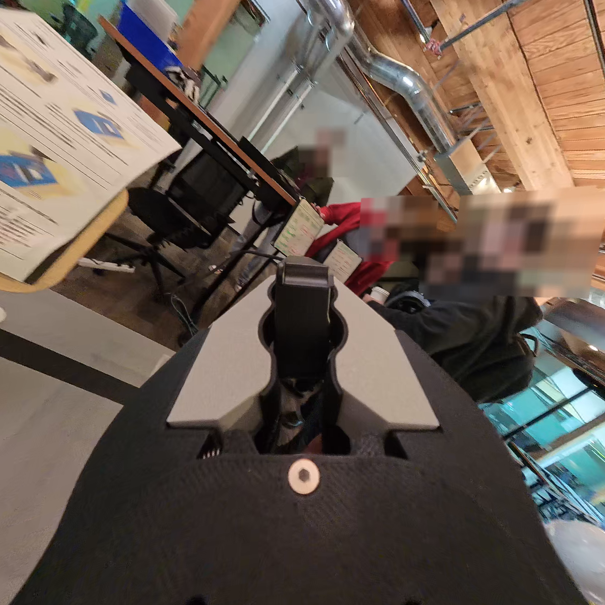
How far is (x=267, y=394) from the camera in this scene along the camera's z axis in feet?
0.232

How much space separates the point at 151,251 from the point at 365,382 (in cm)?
216.1

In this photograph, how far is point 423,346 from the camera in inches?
30.64

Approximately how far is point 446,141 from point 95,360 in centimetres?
355.8

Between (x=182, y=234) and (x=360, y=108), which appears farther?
(x=360, y=108)

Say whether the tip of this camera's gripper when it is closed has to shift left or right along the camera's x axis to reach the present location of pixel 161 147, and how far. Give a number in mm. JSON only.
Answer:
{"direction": "left", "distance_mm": 289}

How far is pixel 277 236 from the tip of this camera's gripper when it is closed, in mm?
1320

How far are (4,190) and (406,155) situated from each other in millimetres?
4924

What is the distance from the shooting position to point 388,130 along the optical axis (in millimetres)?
3965

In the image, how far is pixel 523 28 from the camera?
212.2cm

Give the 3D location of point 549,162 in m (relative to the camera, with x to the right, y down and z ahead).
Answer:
(2.661, -1.508, 2.739)

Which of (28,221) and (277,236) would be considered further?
(277,236)

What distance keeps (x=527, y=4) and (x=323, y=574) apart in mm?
3521

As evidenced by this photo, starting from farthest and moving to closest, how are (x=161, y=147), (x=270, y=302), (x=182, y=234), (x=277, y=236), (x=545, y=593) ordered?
(x=182, y=234)
(x=277, y=236)
(x=161, y=147)
(x=270, y=302)
(x=545, y=593)

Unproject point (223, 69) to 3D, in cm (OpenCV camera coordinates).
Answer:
(-104.1, -307.3, 334.7)

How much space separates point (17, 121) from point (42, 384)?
396 mm

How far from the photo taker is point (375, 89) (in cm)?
323.0

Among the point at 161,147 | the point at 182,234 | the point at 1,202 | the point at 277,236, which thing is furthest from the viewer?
the point at 182,234

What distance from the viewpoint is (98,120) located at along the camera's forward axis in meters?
0.439

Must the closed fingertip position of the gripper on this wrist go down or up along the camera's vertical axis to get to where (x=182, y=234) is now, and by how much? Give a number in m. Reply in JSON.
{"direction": "up", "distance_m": 0.407}

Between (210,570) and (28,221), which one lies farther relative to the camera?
(28,221)

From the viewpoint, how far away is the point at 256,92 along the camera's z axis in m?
3.550

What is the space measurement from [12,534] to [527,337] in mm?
1428

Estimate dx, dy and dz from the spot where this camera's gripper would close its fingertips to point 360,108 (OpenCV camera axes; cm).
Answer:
(88.8, -294.4, 372.7)

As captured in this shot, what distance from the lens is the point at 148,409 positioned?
66 mm

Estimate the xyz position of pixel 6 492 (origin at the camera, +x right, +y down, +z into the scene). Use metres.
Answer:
(-0.369, 0.237, 0.316)

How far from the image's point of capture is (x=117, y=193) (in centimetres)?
42.1
